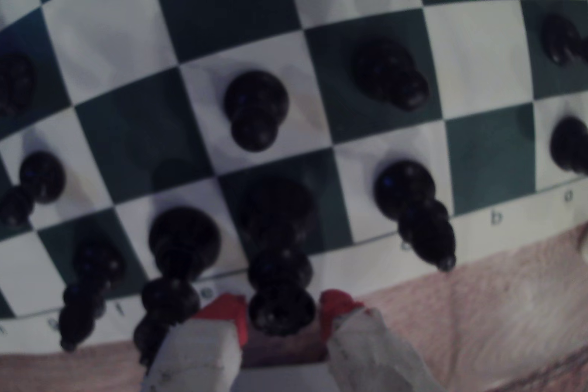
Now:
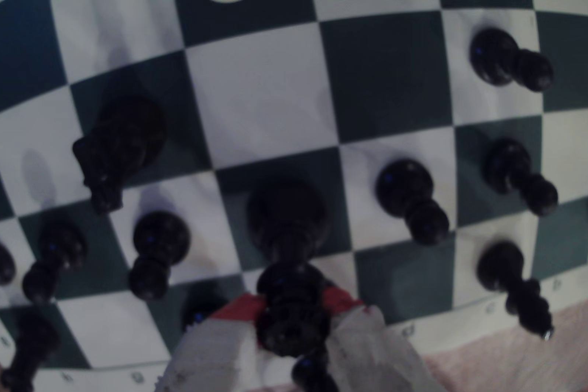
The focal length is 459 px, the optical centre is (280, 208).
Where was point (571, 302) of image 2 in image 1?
[525, 241]
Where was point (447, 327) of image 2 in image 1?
[354, 265]
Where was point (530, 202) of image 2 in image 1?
[392, 95]
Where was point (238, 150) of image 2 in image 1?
[90, 84]
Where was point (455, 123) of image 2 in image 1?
[305, 27]
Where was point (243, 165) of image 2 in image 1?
[96, 98]
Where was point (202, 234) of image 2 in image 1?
[73, 169]
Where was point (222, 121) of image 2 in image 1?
[74, 60]
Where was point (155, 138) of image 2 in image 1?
[22, 85]
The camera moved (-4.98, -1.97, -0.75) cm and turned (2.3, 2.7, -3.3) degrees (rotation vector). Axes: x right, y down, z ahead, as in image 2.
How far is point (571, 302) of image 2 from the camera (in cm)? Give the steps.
Same point in image 1: (525, 241)
Lens distortion: too large to triangulate
Estimated depth ≈ 17.0 cm
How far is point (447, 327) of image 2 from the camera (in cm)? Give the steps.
Same point in image 1: (354, 265)
Lens distortion: too large to triangulate
Estimated depth ≈ 16.7 cm
